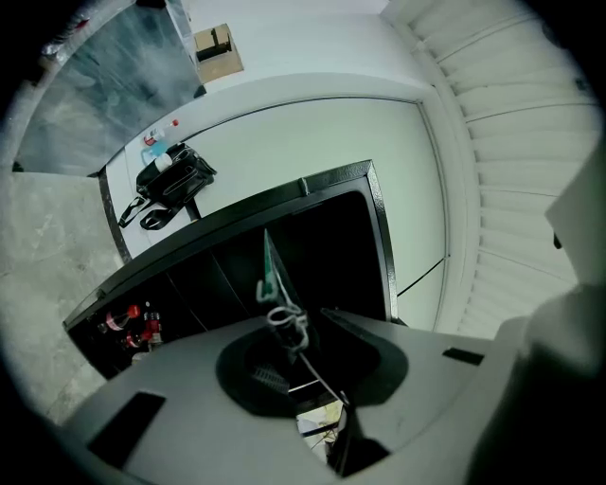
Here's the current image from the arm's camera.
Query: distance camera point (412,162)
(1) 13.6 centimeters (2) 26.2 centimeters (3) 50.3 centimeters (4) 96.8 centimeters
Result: (4)
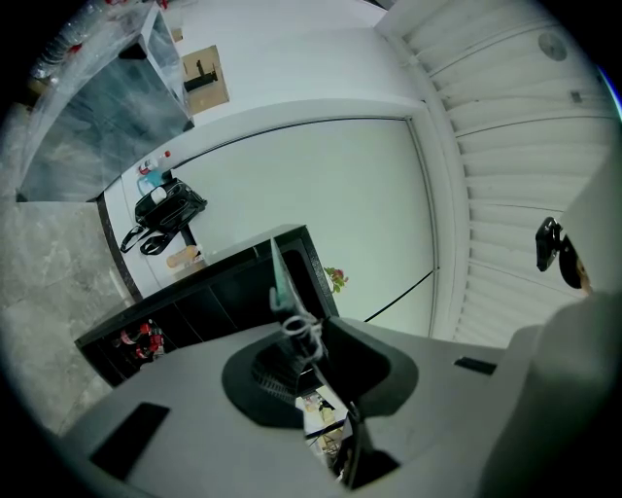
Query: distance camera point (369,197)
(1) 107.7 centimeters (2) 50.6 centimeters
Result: (1)
